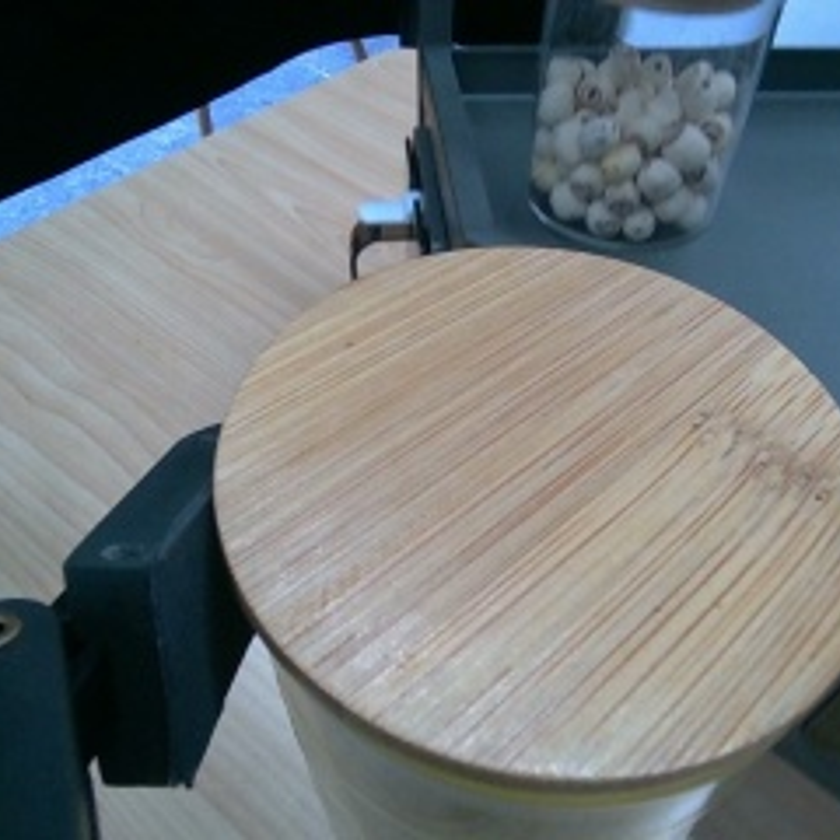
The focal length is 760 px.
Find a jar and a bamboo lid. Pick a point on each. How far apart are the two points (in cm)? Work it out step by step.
Jar: pixel (652, 61), depth ≈ 19.4 cm
Bamboo lid: pixel (547, 516), depth ≈ 6.1 cm
Gap across the image ≈ 10.8 cm
Depth gap = 19.4 - 6.1 = 13.3 cm
Distance = √(gap across the image² + depth gap²) = √(10.8² + 13.3²) = 17.1 cm
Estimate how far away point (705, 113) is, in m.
0.208
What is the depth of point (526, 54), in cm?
29.2
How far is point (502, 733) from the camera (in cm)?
5.0
